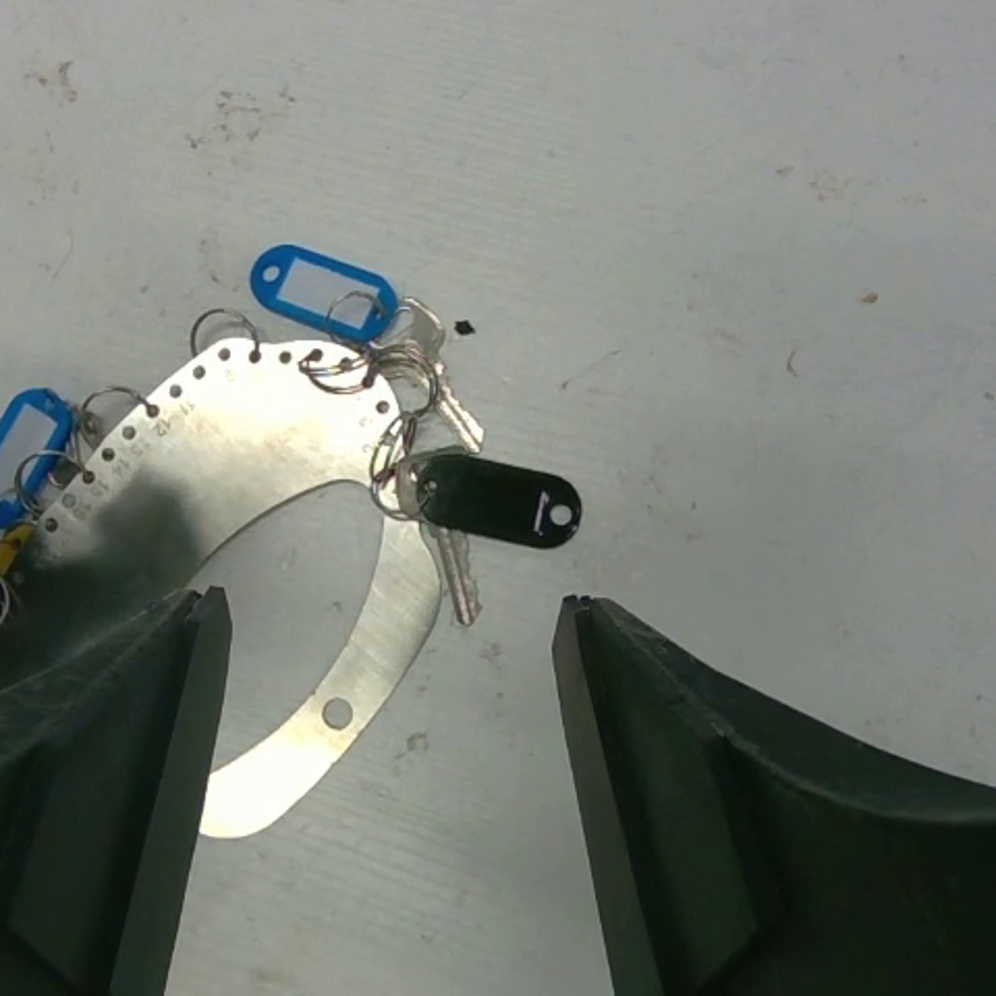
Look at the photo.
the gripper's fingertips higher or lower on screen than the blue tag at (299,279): Lower.
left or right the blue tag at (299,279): Left.
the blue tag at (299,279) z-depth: 28.6 centimeters.
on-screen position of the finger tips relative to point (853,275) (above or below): Below.
